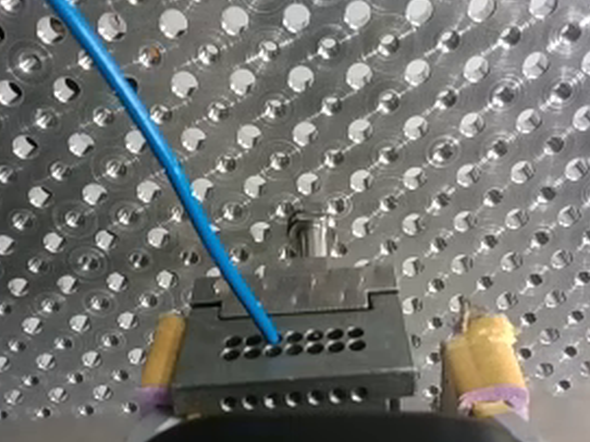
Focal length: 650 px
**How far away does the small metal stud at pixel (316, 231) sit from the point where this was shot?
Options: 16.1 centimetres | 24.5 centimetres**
24.5 centimetres

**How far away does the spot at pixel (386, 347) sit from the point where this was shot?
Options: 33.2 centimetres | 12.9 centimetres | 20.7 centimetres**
12.9 centimetres

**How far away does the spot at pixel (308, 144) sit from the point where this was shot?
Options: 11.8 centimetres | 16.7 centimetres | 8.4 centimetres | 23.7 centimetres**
23.7 centimetres

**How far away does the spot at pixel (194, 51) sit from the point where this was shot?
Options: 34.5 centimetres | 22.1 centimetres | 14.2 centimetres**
22.1 centimetres

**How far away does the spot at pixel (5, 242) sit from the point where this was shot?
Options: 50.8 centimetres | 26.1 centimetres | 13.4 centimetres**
26.1 centimetres

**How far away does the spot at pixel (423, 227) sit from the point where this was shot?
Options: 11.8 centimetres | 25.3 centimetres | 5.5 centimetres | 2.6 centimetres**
25.3 centimetres

